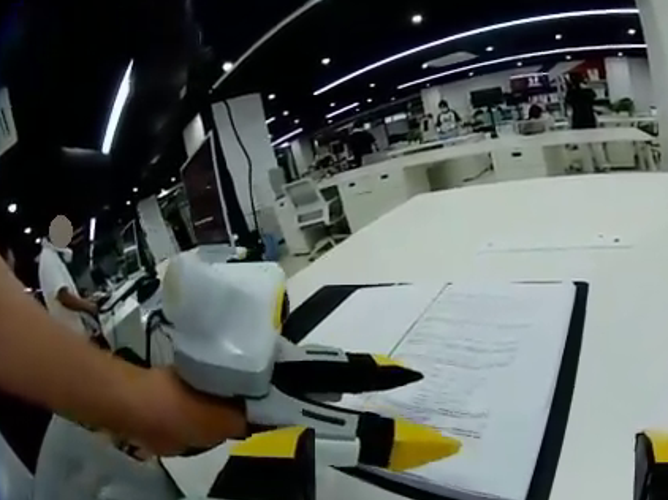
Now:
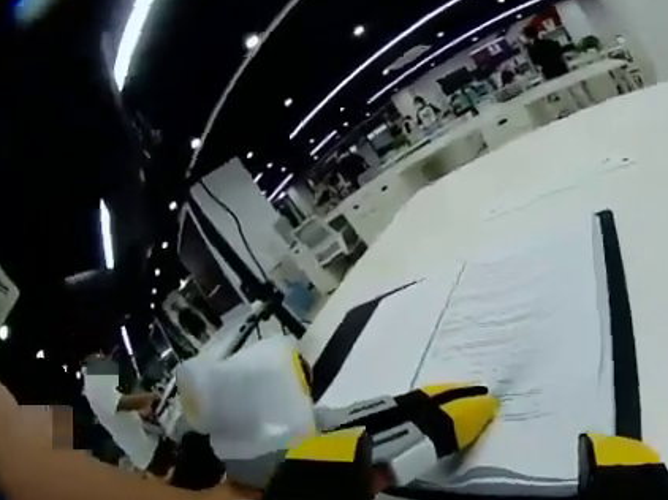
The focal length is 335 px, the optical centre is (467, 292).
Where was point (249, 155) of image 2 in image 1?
[270, 97]
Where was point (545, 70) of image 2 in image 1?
[574, 117]
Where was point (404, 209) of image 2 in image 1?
[401, 207]
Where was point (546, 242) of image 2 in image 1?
[524, 292]
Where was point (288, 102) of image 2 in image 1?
[326, 60]
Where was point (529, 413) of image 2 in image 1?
[473, 432]
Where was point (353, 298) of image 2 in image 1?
[330, 276]
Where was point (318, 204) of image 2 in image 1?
[316, 167]
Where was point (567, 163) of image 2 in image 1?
[564, 223]
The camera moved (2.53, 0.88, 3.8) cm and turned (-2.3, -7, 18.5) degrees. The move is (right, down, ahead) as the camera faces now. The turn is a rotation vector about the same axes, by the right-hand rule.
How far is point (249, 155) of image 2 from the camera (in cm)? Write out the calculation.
Match in image 1: (270, 97)
Lens distortion: too large to triangulate
Estimated depth ≈ 446.5 cm
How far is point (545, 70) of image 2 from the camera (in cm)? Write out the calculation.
Match in image 1: (574, 117)
Lens distortion: too large to triangulate
Estimated depth ≈ 356.1 cm
